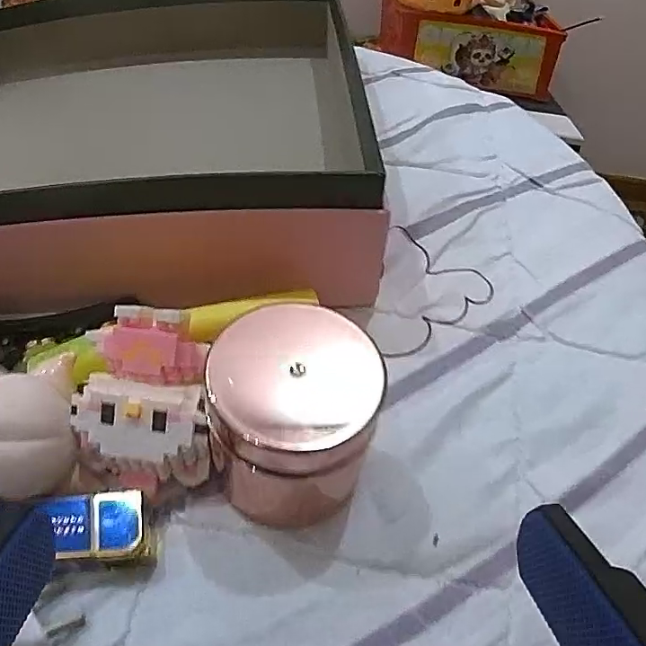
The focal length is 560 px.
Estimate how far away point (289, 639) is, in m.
0.14
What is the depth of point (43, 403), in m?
0.15
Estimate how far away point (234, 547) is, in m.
0.16
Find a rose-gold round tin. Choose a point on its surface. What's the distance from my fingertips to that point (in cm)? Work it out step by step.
Where the fingertips would meet: at (287, 506), depth ≈ 12.9 cm
Rose-gold round tin: at (295, 383), depth ≈ 13.3 cm
Ahead = object depth − fingertip depth = 13.3 − 12.9 = 0.4 cm
Right of the fingertips ≈ 0.2 cm
Down from the fingertips ≈ -2.9 cm
Straight-line distance = √(ahead² + right² + down²) = √(0.4² + 0.2² + (-2.9)²) = 2.9 cm
